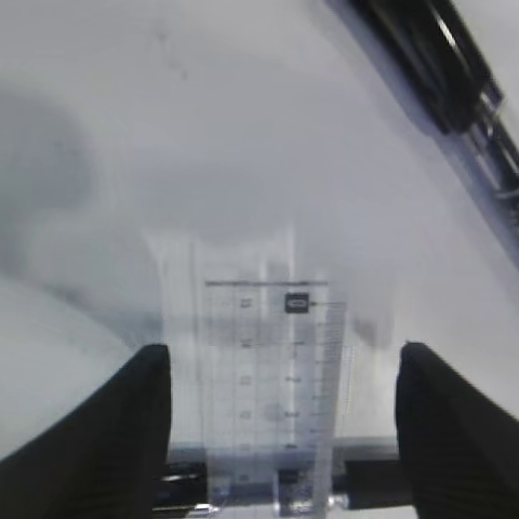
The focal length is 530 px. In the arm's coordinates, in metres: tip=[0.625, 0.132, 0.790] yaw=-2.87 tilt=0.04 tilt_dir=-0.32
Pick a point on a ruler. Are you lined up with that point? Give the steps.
Ruler: pixel (274, 368)
Spot straight below the gripper: (285, 348)
Gap right in the image ≈ -0.003 m
Gap up in the image ≈ -0.006 m
Image right, in the arm's axes = (cos(yaw), sin(yaw)) = (cos(-2.87), sin(-2.87)) = (-0.963, -0.268)
Image up, in the arm's axes = (-sin(yaw), cos(yaw)) = (0.268, -0.963)
Move = gap right × image right + gap up × image up = -0.003 × (-0.963, -0.268) + (-0.006) × (0.268, -0.963) = (0.001, 0.007) m
Goal = tip + move = (0.625, 0.132) + (0.001, 0.007) = (0.626, 0.139) m
Distance to move = √(0.001² + 0.007²) = 0.007 m
Lined up (within 0.02 m)? 0.007 < 0.02, so yes
